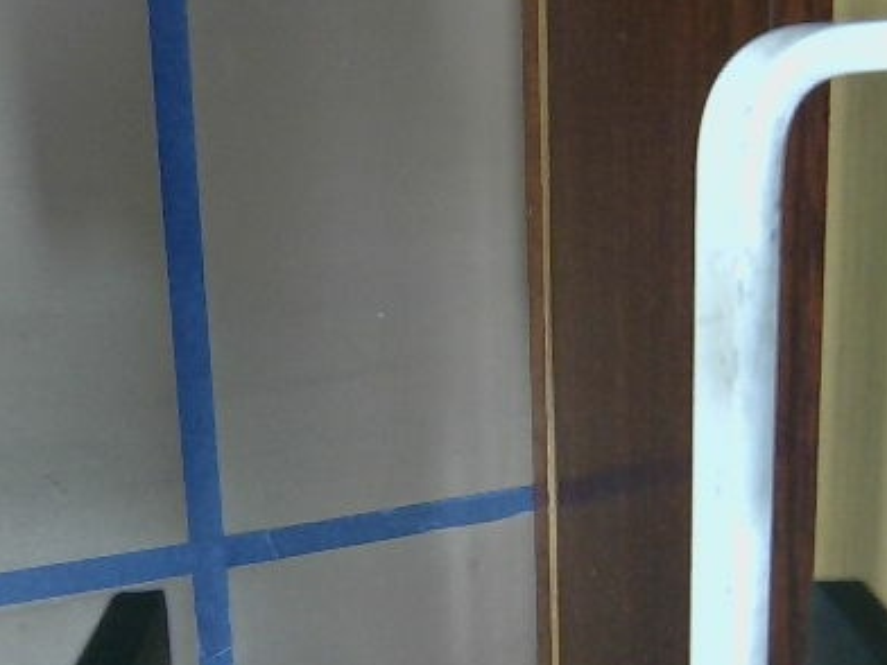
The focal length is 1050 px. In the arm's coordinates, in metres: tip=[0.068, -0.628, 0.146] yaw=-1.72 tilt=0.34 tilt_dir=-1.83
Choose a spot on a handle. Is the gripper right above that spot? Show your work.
Handle: pixel (752, 102)
Where the gripper would land: (267, 356)
Error right in the picture ≈ 0.039 m
Error up in the picture ≈ 0.076 m
Picture right, in the arm's axes = (cos(yaw), sin(yaw)) = (cos(-1.72), sin(-1.72)) = (-0.149, -0.989)
Picture up, in the arm's axes = (-sin(yaw), cos(yaw)) = (0.989, -0.149)
Move = error right × picture right + error up × picture up = 0.039 × (-0.149, -0.989) + 0.076 × (0.989, -0.149) = (0.069, -0.050) m
Target = tip + move = (0.068, -0.628) + (0.069, -0.050) = (0.137, -0.678) m
Distance to move = √(0.069² + (-0.050)²) = 0.085 m
Lined up (within 0.02 m)? 0.085 ≥ 0.02, so no
